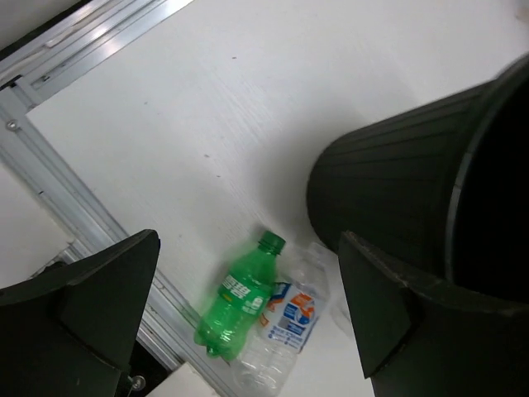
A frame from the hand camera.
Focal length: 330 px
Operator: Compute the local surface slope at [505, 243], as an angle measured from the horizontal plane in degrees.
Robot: 18
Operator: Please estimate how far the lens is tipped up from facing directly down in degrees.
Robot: 15
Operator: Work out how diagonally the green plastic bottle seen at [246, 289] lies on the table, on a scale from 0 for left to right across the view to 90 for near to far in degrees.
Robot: 61
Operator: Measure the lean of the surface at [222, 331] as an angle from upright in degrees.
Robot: 70
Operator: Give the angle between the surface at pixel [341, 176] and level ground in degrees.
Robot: 85
